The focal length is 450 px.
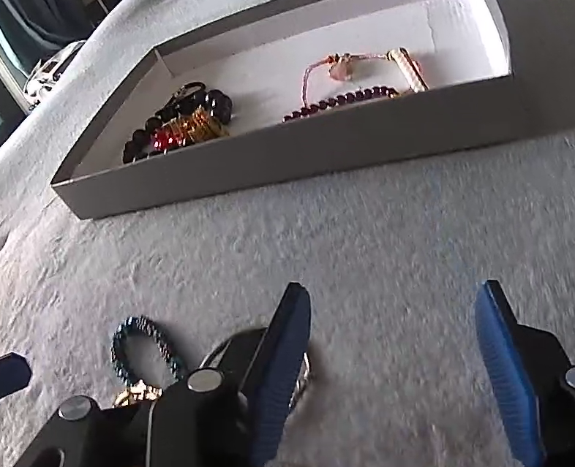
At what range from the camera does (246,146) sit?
21.8 centimetres

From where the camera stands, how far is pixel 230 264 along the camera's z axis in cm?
21.4

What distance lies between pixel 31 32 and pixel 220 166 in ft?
6.508

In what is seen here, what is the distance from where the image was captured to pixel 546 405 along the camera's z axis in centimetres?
6.6

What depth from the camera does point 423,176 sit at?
0.197 m

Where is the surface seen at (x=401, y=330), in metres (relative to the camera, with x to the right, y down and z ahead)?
(0.040, 0.035, 0.156)

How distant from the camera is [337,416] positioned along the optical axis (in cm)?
14.6

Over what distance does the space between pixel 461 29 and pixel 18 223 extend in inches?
15.84

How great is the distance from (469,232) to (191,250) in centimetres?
13.9

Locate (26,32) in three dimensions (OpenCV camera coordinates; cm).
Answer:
(-122.5, -82.5, 163.1)

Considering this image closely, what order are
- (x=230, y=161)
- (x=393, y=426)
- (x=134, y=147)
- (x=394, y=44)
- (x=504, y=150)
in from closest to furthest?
(x=393, y=426), (x=504, y=150), (x=230, y=161), (x=394, y=44), (x=134, y=147)

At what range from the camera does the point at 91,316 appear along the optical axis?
0.236 m

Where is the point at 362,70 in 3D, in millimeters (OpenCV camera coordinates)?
(46, -104, 273)

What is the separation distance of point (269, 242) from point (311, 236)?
0.021m

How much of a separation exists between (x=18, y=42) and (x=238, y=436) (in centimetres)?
215.6

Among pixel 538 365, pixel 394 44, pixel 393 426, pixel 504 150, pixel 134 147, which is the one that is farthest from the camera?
pixel 134 147

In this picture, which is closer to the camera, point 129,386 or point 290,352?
point 290,352

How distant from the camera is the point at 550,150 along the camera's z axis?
6.84 inches

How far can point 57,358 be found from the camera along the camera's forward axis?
0.227 metres

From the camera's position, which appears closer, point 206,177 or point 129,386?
point 129,386

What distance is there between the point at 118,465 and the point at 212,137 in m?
0.239

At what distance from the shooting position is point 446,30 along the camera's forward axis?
0.269m
